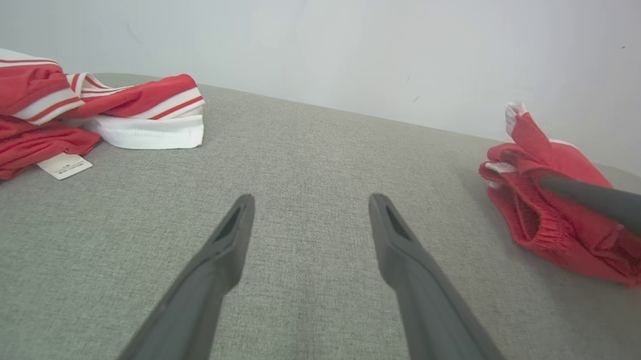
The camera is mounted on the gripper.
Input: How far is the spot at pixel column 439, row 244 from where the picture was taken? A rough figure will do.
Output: It's about 9in away.
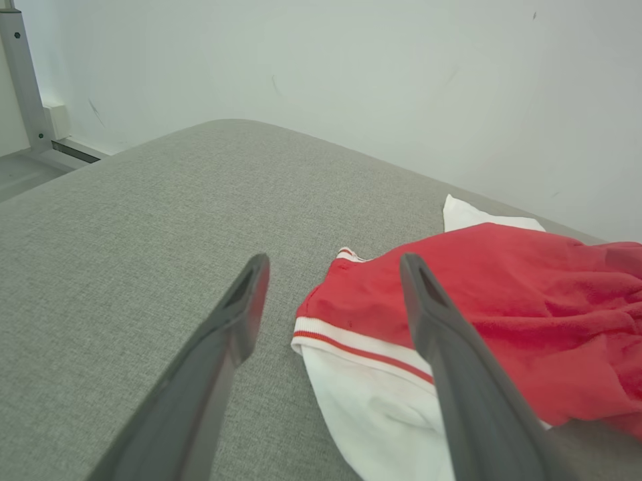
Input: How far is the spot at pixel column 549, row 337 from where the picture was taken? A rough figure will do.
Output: It's about 8in away.
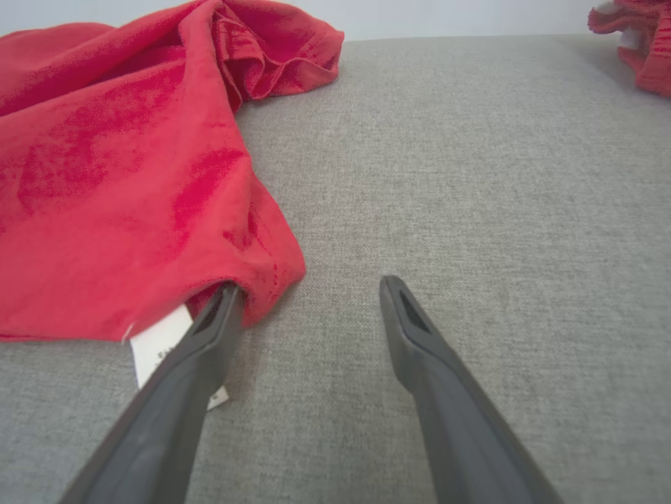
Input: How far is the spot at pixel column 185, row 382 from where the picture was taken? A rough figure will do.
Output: It's about 3in away.
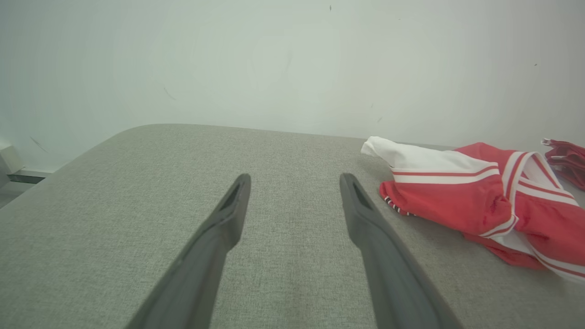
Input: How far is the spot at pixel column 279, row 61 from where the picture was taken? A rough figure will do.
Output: It's about 22in away.
